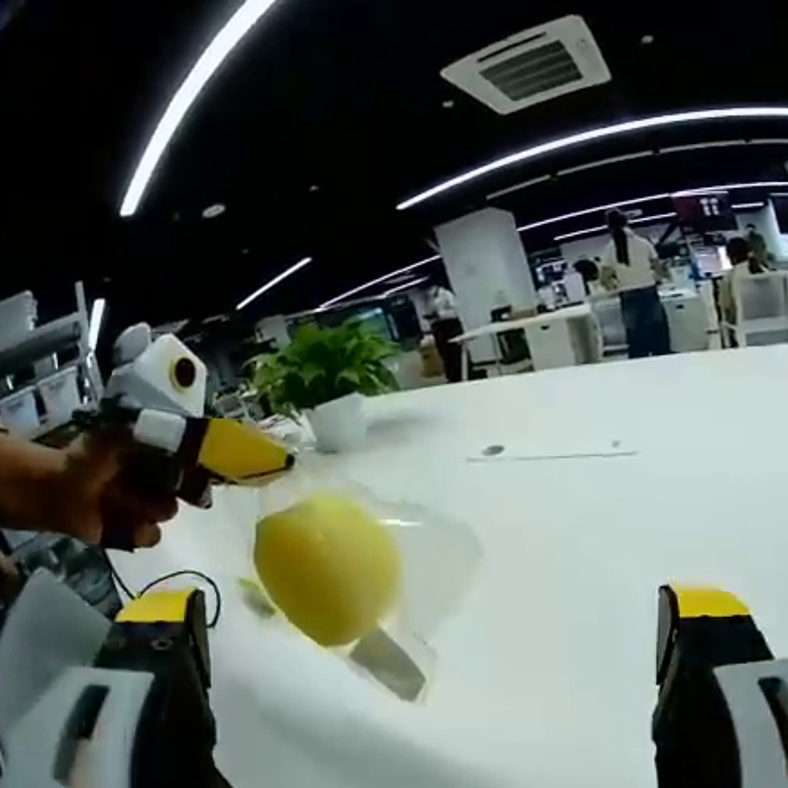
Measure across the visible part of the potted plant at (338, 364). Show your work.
Real size ≈ 27.2 cm
Opposite edges: (297, 414), (368, 329)
Size in pixels = √((368 - 297)² + (414 - 329)²) = 111 px
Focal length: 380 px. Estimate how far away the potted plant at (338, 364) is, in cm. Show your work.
Distance = focal length · real size / size in pixels = 380 · 27.2 / 111 = 93.1 cm
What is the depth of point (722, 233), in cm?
212.8
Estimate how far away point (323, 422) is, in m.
0.897
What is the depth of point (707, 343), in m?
2.483
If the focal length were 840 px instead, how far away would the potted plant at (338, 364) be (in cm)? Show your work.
Distance = focal length · real size / size in pixels = 840 · 27.2 / 111 = 205.8 cm
